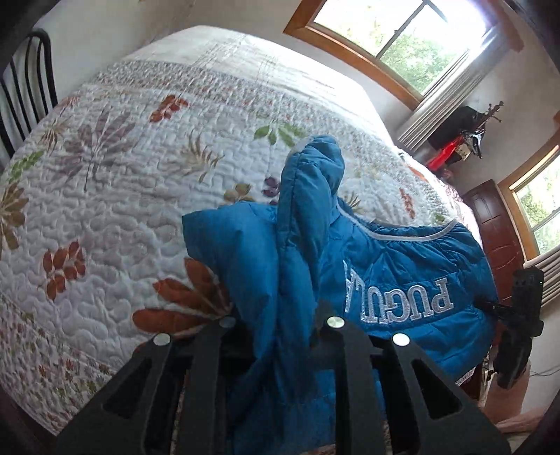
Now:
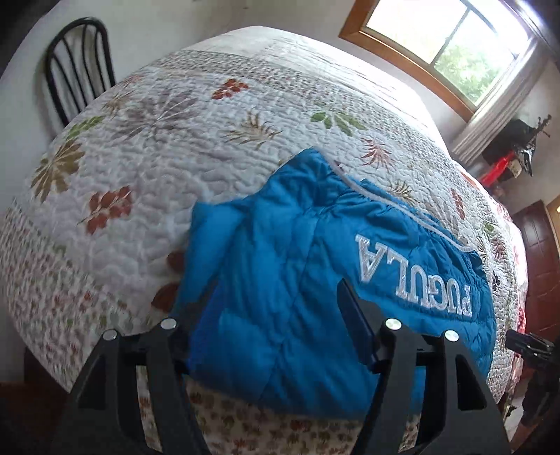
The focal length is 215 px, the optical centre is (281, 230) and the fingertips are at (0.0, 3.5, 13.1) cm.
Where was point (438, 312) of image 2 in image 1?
[399, 325]
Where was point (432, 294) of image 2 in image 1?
[390, 310]
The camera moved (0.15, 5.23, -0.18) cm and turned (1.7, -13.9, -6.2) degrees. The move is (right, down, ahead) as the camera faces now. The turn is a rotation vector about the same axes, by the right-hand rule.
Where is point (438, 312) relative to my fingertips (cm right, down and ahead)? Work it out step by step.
Same point in image 1: (399, 325)
Lens distortion: large, but it has little effect on this depth
With the camera's turn undone = (399, 325) rotated by (-1.7, 13.9, 6.2) degrees = (467, 369)
Disparity in y = 369 - 312 = 57 px
Pixels from centre = 369 - 230 = 139 px
Depth = (focal length * move down - pixels from centre * move ahead) / disparity = (215 * 5.23 - 139 * (-0.18)) / 57 = (1124.45 - (-25.02)) / 57 = 1149.47 / 57 = 20.2 cm
Right of the camera: about 19.8 cm
Down from the camera: about 10.3 cm
Offset = (right, down, depth) - fingertips = (19.8, 10.3, 20.2) - (0.0, 3.5, 13.1) = (19.8, 6.8, 7.1) cm
Would the fingertips close on that exact spot? no
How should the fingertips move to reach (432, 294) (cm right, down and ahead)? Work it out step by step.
Same point in image 1: (390, 310)
Lens distortion: large, but it has little effect on this depth
With the camera's turn undone = (390, 310) rotated by (-1.7, 13.9, 6.2) degrees = (456, 349)
Disparity in y = 349 - 294 = 55 px
Pixels from centre = 349 - 230 = 119 px
Depth = (focal length * move down - pixels from centre * move ahead) / disparity = (215 * 5.23 - 119 * (-0.18)) / 55 = (1124.45 - (-21.42)) / 55 = 1145.87 / 55 = 20.8 cm
Right of the camera: about 18.6 cm
Down from the camera: about 7.9 cm
Offset = (right, down, depth) - fingertips = (18.6, 7.9, 20.8) - (0.0, 3.5, 13.1) = (18.6, 4.4, 7.7) cm
Would the fingertips close on that exact spot? no
